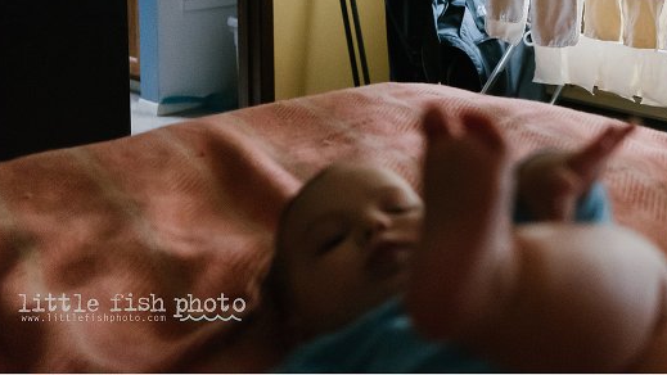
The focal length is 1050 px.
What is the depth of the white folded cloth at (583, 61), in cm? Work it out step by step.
Edge pixels: (586, 37), (587, 91)
Real span ≈ 17.0 cm
Span in pixels = √((587 − 586)² + (91 − 37)²) = 54 px
Depth = focal length × real span / span in pixels = 1050 × 17.0 / 54 = 330.6 cm
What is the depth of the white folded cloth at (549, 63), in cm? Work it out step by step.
Edge pixels: (550, 47), (550, 85)
Real span ≈ 12.3 cm
Span in pixels = 85 − 47 = 38 px
Depth = focal length × real span / span in pixels = 1050 × 12.3 / 38 = 339.9 cm
